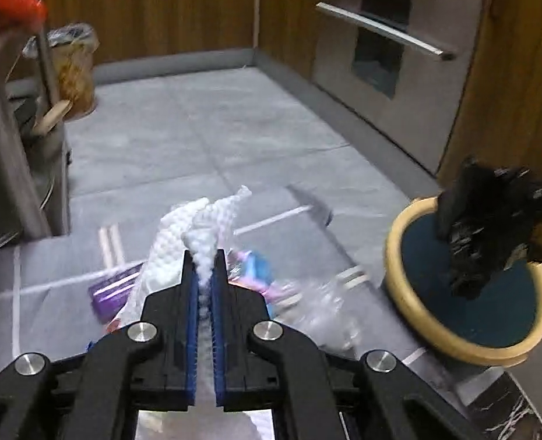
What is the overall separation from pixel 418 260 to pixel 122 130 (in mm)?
970

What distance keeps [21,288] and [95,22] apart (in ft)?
4.008

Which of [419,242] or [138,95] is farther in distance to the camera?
[138,95]

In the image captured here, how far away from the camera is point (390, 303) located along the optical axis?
0.385m

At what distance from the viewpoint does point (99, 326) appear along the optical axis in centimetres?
32.3

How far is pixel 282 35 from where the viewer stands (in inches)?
50.05

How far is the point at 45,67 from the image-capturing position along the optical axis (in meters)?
0.691

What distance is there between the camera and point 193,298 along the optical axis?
0.097m

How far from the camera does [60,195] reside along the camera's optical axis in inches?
24.71

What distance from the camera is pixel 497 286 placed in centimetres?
45.2

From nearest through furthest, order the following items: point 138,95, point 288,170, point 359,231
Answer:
1. point 359,231
2. point 288,170
3. point 138,95

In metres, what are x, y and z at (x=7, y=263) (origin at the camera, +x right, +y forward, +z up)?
(-0.313, 0.349, -0.063)

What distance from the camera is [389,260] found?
0.396 meters

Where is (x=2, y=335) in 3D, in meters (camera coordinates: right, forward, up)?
(-0.268, 0.282, -0.133)

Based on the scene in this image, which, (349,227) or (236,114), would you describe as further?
(236,114)

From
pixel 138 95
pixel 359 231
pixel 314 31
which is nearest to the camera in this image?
pixel 359 231

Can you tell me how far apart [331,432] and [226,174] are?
896 mm

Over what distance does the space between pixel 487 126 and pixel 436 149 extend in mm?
165

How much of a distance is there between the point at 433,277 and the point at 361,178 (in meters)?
0.593

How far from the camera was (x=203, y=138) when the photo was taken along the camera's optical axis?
3.464 ft

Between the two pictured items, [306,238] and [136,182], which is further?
[136,182]

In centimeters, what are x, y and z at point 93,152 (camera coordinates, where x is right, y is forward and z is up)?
(-51.5, 94.3, 19.3)

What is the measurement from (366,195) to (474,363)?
0.652m
